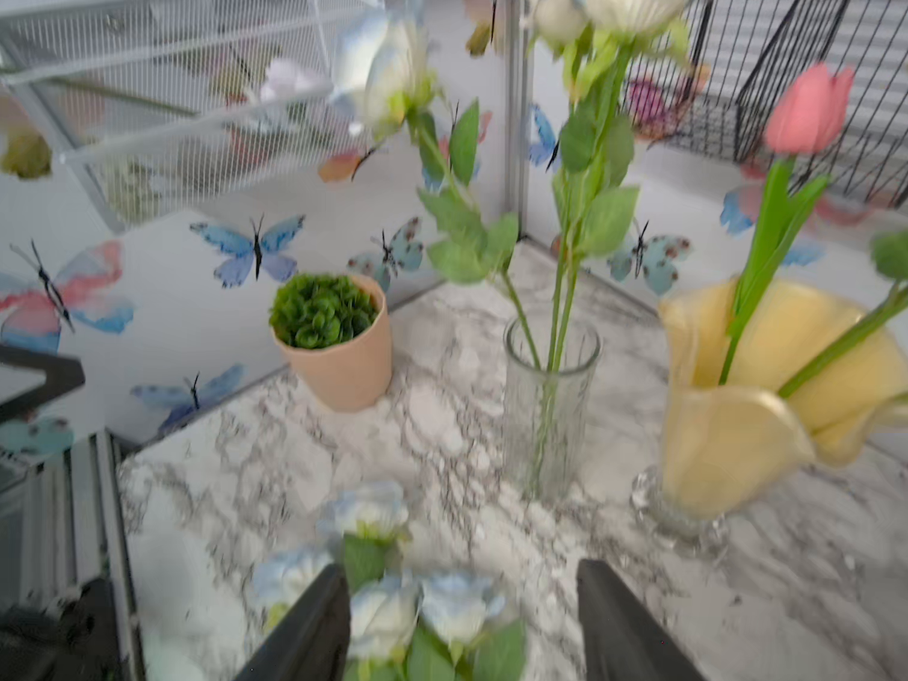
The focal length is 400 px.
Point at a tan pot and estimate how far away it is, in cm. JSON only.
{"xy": [345, 372], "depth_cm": 45.8}
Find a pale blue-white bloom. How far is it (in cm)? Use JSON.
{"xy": [461, 603], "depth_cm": 32.8}
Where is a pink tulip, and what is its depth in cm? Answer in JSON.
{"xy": [806, 121], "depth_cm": 23.4}
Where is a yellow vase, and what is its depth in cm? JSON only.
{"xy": [738, 434], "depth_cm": 24.6}
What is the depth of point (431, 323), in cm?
63.7
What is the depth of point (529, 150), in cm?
69.0
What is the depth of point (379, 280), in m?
0.700
